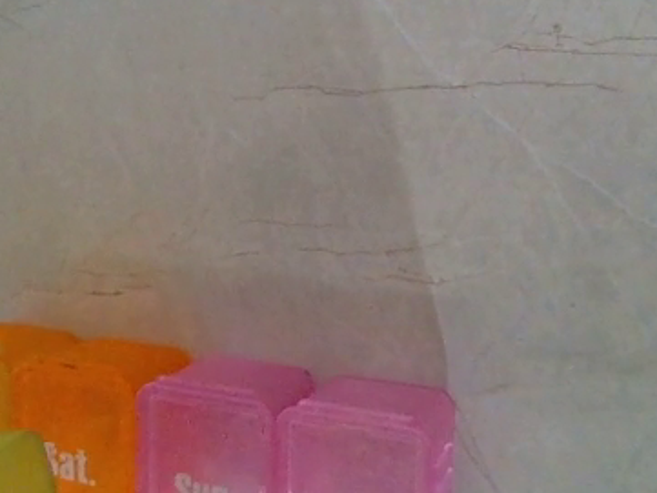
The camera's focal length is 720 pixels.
Question: Looking down the gripper's axis, how far ahead of the tips is the orange box at 75,393 (inches)? Return JSON.
Answer: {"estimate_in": 1.5}

Question: Sideways move to line up with the orange box at 75,393, please. Give it in inches. Return JSON. Positive means right.
Answer: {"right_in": -2.4}

